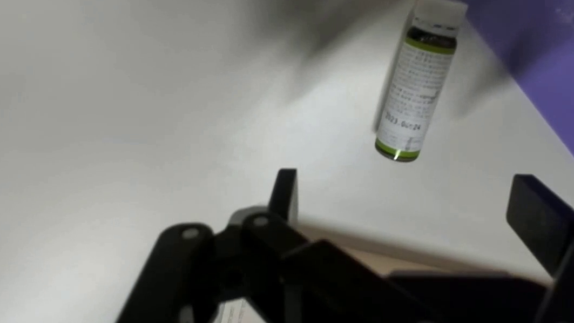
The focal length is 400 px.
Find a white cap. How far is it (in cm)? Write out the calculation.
Location: (440, 12)
Edge pixels: (415, 5), (464, 17)
Size in pixels = √((464 - 415)² + (17 - 5)²) = 50 px
Real size ≈ 2.2 cm
Distance = focal length · real size / size in pixels = 400 · 2.2 / 50 = 17.6 cm
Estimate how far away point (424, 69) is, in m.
0.179
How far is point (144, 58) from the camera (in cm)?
20.0
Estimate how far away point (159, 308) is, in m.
0.082
